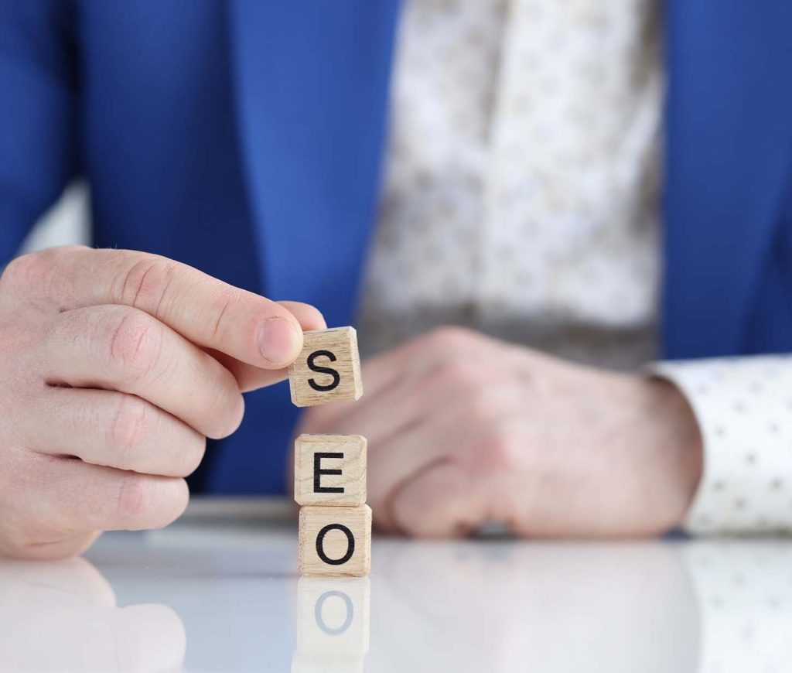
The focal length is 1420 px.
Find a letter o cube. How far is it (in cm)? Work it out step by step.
Location: (335, 541)
Opposite edges: (298, 547), (370, 535)
Size in the image = √((370 − 298)² + (547 − 535)²) = 73 px
Actual size ≈ 2.1 cm
Depth = focal length × actual size / size in the image = 1420 × 2.1 / 73 = 40.8 cm
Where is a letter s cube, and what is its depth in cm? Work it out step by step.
Location: (326, 368)
Opposite edges: (304, 406), (351, 327)
Size in the image = √((351 − 304)² + (406 − 327)²) = 92 px
Actual size ≈ 2.5 cm
Depth = focal length × actual size / size in the image = 1420 × 2.5 / 92 = 38.6 cm
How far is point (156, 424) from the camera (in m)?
0.386
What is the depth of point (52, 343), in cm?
38.4
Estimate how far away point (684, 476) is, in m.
0.508
